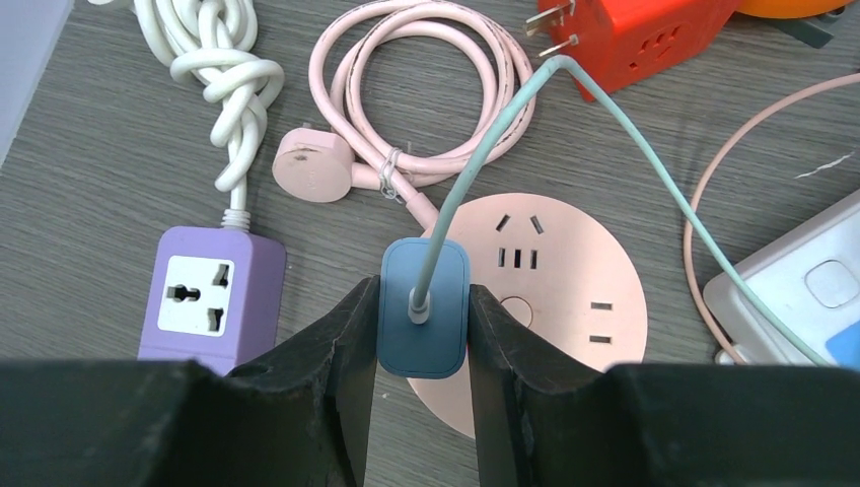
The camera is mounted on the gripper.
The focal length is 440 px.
- From the camera's view, would pushing the white power strip at 801,273 on its left side make it slide toward the blue plug at 419,349?
[A] no
[B] yes
- [A]
- Suppose the robot picks up the round pink socket disc at 551,261, then the blue plug at 419,349. Which way does its hand move between the picks, right or left?
[A] right
[B] left
- [B]
- Leave the leftmost of the two items and take the other. Which one gets taken, the white power strip at 801,273 or the round pink socket disc at 551,261?
[A] the white power strip
[B] the round pink socket disc
- [A]
